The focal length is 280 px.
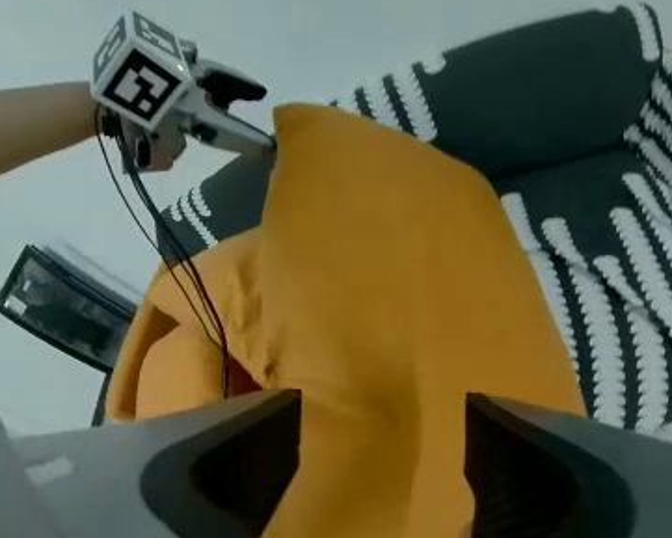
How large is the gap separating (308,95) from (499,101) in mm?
413

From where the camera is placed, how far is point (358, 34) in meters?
0.463

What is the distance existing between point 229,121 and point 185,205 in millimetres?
661

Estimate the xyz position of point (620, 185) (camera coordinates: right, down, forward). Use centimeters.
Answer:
(53.1, -16.1, 35.8)

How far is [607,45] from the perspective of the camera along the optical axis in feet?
0.973

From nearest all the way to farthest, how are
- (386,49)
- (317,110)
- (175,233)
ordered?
(317,110), (386,49), (175,233)

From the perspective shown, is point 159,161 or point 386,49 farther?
point 386,49

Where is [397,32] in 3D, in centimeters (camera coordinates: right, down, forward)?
(10.6, -46.9, 44.8)

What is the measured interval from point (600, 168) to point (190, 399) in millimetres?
917

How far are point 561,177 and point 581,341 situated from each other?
14.23 inches

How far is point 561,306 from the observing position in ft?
1.091

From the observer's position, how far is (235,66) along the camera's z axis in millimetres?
544

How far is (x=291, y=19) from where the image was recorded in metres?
0.455

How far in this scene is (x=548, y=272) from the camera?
14.47 inches

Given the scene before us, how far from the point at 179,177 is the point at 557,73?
39.86 inches

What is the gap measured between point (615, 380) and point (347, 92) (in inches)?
27.97

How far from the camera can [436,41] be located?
1.461 ft

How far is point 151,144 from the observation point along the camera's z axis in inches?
10.07

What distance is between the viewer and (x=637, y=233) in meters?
0.300

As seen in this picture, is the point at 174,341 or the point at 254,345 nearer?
the point at 254,345

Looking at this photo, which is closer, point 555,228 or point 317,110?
point 317,110

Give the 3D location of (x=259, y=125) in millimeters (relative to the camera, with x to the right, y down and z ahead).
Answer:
(-197, -354, 658)

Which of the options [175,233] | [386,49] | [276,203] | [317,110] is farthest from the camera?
[175,233]
